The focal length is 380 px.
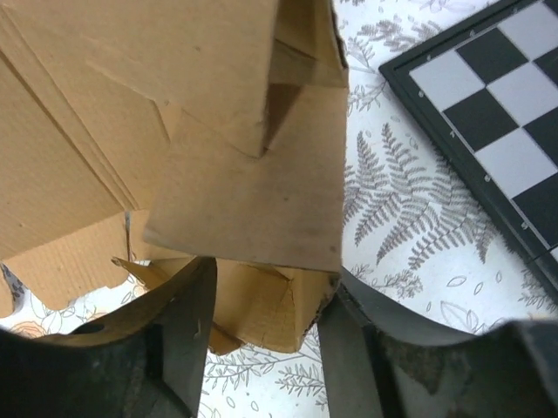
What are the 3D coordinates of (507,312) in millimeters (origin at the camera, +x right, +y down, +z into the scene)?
(142, 64, 237)

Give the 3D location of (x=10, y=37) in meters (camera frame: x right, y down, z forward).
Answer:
(-0.096, -0.062, 0.131)

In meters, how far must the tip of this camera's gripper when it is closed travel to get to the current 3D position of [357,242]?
0.123

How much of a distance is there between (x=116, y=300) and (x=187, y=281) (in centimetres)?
18.1

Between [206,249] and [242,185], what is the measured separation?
0.019 metres

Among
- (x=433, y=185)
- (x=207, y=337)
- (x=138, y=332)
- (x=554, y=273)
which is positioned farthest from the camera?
(x=433, y=185)

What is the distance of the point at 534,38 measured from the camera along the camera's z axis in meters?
0.263

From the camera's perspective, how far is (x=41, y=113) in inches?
6.44

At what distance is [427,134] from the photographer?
0.256m

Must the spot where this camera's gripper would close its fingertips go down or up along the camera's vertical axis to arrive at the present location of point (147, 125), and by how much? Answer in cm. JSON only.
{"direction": "up", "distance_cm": 6.4}

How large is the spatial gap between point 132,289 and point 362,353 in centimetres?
22.3

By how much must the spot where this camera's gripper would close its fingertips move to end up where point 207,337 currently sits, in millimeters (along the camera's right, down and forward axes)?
(-18, 24, -23)

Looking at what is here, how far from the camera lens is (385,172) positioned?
0.879 ft

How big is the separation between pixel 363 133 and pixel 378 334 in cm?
22.7

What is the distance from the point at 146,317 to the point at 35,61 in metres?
0.120

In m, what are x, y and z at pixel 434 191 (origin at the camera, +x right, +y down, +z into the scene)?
(0.106, -0.012, 0.261)

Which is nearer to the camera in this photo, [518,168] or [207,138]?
[207,138]

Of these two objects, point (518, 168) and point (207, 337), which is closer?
point (207, 337)

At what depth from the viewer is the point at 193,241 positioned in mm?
93

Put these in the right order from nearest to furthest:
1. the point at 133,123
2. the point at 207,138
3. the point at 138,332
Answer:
the point at 138,332
the point at 207,138
the point at 133,123

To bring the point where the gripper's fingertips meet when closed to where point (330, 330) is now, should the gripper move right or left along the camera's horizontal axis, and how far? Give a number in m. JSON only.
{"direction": "right", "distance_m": 0.021}

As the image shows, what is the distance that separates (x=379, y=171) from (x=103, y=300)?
0.215 meters

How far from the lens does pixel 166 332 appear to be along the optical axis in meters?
0.078

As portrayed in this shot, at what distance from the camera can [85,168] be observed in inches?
8.12

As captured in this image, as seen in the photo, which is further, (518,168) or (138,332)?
(518,168)

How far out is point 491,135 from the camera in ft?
0.811

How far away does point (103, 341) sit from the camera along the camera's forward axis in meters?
0.059
